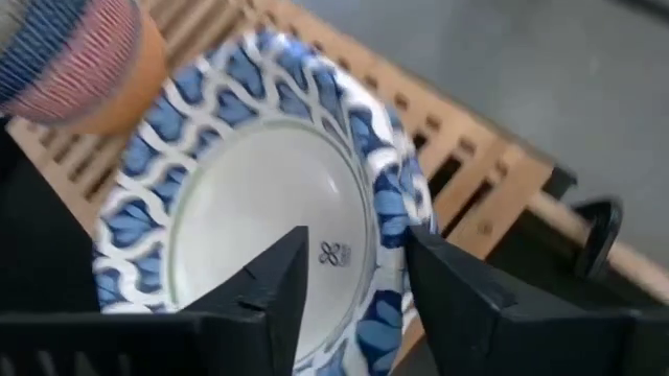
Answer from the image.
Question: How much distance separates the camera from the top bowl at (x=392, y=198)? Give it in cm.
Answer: Around 11.5 centimeters.

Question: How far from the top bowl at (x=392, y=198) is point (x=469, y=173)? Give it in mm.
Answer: Around 128 millimeters.

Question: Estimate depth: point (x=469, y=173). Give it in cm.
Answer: Around 22.1 centimeters.

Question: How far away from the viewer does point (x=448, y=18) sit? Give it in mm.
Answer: Around 1352 millimeters.

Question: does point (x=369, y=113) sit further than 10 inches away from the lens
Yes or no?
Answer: No.

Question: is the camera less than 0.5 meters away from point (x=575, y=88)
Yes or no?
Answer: No.

